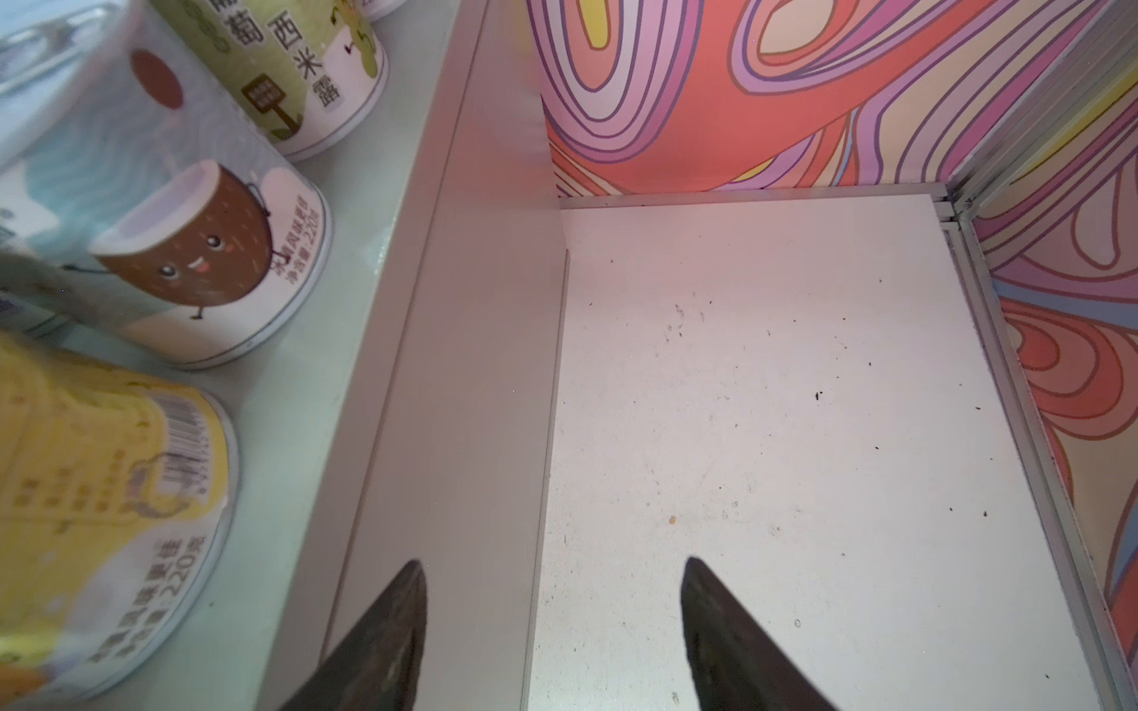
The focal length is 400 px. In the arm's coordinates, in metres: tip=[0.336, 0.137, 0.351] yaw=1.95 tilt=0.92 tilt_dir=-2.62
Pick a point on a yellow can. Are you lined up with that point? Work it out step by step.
Yellow can: pixel (116, 442)
Going straight down, the gripper lands at: (601, 562)
Gap right in the image ≈ -0.083 m
Gap up in the image ≈ 0.026 m
Image right, in the arm's axes = (cos(yaw), sin(yaw)) = (cos(1.95), sin(1.95)) = (-0.370, 0.929)
Image up, in the arm's axes = (-sin(yaw), cos(yaw)) = (-0.929, -0.370)
Move = gap right · image right + gap up · image up = -0.083 · (-0.370, 0.929) + 0.026 · (-0.929, -0.370) = (0.007, -0.087) m
Goal = tip + move = (0.336, 0.137) + (0.007, -0.087) = (0.343, 0.050) m
Length of the move = √(0.007² + (-0.087)²) = 0.087 m
Lined up (within 0.02 m)? 0.087 ≥ 0.02, so no
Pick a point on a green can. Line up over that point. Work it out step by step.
Green can: pixel (294, 55)
Going straight down, the gripper lands at: (601, 562)
Gap right in the image ≈ -0.075 m
Gap up in the image ≈ 0.144 m
Image right, in the arm's axes = (cos(yaw), sin(yaw)) = (cos(1.95), sin(1.95)) = (-0.370, 0.929)
Image up, in the arm's axes = (-sin(yaw), cos(yaw)) = (-0.929, -0.370)
Move = gap right · image right + gap up · image up = -0.075 · (-0.370, 0.929) + 0.144 · (-0.929, -0.370) = (-0.106, -0.123) m
Goal = tip + move = (0.336, 0.137) + (-0.106, -0.123) = (0.230, 0.014) m
Length of the move = √((-0.106)² + (-0.123)²) = 0.162 m
Already lined up (within 0.02 m)? 0.162 ≥ 0.02, so no
